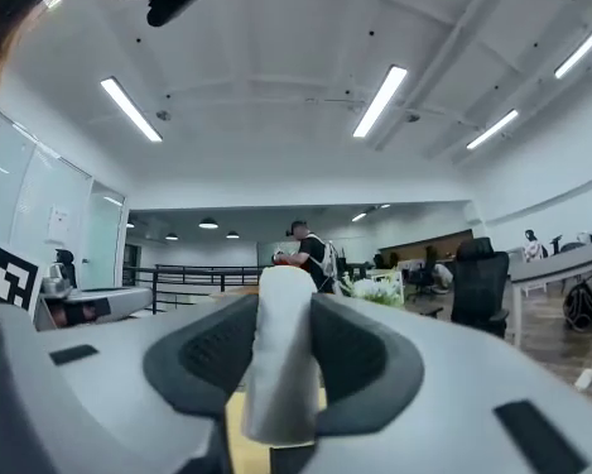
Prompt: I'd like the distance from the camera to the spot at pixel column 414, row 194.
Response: 3597 mm

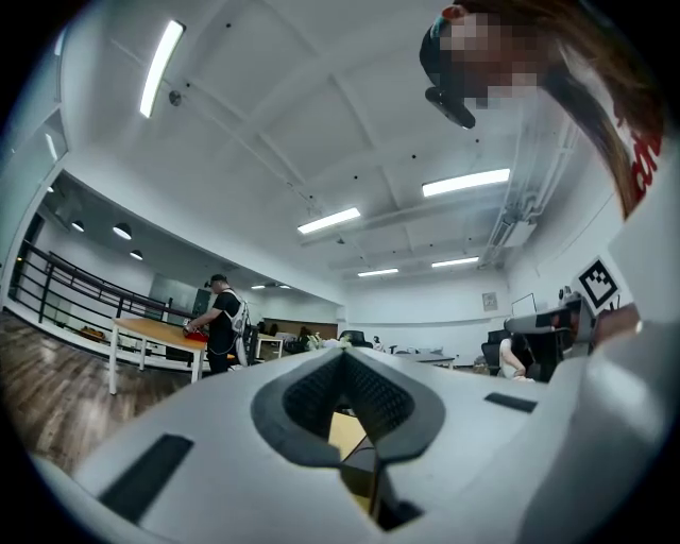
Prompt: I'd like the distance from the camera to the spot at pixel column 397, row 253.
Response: 4378 mm

